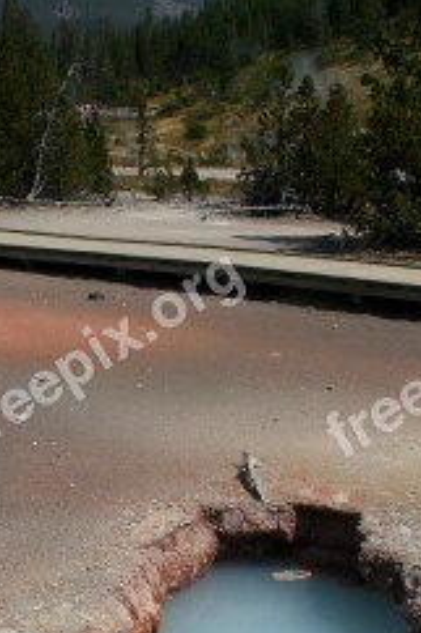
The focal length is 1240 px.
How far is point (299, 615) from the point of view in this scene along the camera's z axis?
25.8 ft

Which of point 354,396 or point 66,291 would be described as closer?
point 354,396

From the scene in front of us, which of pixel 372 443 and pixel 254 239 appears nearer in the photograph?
pixel 372 443

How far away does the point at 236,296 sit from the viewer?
719 inches

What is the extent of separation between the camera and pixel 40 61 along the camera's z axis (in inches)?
1417

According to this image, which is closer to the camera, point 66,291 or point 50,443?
point 50,443

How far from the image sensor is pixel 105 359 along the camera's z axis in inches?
549

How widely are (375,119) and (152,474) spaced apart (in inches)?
562

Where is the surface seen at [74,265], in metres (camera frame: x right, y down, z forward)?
(-2.26, -0.84, 20.74)

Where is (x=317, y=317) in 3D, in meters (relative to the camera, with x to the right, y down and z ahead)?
(1.42, 0.03, 16.57)

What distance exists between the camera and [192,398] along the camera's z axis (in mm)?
11919

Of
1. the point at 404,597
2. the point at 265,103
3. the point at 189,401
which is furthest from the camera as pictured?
the point at 265,103

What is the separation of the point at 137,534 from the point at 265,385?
15.1 feet

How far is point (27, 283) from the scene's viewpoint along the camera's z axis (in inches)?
778

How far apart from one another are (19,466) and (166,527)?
6.23ft

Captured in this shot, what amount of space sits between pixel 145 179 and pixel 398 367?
1244 inches

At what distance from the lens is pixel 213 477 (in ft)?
30.5

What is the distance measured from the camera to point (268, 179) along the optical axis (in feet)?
107

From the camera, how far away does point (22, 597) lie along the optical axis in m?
7.07

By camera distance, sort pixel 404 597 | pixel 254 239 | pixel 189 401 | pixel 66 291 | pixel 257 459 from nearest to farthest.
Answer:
pixel 404 597 < pixel 257 459 < pixel 189 401 < pixel 66 291 < pixel 254 239

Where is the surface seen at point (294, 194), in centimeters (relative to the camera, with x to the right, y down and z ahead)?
(209, -302, 3166)

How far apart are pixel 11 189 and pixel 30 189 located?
0.53 m

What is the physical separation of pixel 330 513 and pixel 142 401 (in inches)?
141
